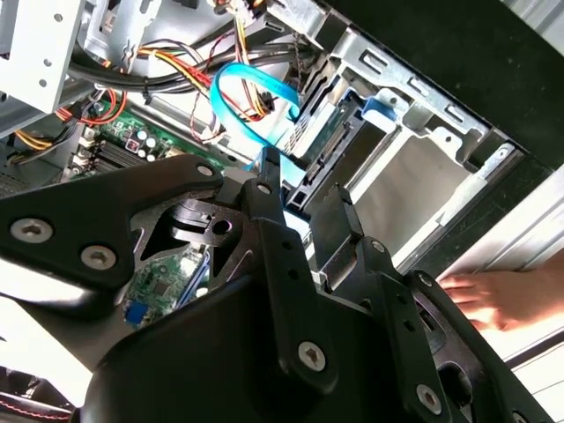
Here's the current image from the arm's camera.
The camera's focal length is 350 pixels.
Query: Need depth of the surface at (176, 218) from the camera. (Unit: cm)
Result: 10.5cm
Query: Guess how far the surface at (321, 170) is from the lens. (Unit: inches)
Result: 7.4in
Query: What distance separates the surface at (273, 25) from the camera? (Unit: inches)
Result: 8.6in
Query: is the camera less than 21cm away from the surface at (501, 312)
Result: No
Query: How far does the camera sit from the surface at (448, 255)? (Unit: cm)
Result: 19.0cm
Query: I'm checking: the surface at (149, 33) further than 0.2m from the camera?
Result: Yes
